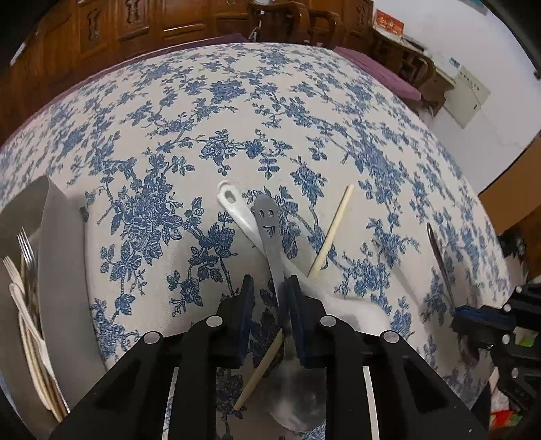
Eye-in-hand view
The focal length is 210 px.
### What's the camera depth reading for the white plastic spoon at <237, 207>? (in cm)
15.3 cm

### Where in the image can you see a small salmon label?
This photo doesn't show any small salmon label.

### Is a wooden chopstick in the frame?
Yes

